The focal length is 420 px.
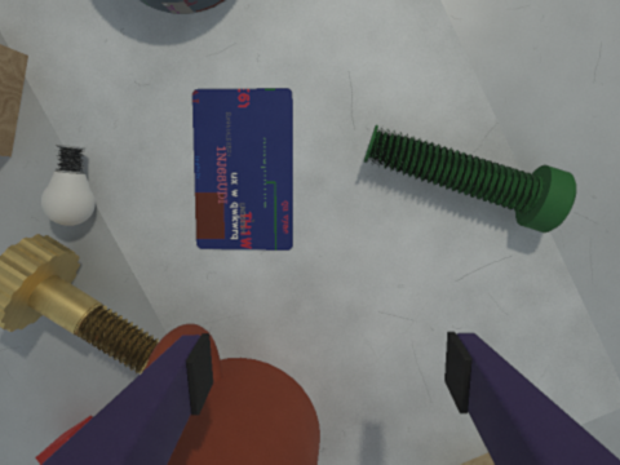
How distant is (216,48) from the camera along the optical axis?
8.83 inches

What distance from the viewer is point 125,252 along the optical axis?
0.241 metres

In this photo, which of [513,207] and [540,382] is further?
[540,382]

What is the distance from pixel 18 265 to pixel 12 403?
0.111 meters

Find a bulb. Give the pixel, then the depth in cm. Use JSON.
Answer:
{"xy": [69, 190], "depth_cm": 21.8}

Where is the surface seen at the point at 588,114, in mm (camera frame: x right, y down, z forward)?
(141, -60, 211)

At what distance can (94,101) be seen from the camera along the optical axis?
23.3cm

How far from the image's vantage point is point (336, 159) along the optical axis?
0.737ft

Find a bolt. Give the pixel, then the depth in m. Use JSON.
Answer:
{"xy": [481, 178], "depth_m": 0.196}

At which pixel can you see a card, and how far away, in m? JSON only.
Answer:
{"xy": [243, 168], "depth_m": 0.229}

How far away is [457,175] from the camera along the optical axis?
0.653 ft

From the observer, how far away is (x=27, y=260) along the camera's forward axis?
205 millimetres

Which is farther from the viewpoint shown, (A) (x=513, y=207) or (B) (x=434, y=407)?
(B) (x=434, y=407)

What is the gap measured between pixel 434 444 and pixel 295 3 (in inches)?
9.86

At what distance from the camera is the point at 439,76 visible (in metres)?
0.215

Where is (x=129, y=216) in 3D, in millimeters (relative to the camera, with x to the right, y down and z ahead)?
(-100, -9, 239)

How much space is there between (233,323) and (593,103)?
222 millimetres

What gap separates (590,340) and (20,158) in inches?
12.90

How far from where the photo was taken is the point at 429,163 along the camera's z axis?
197 millimetres
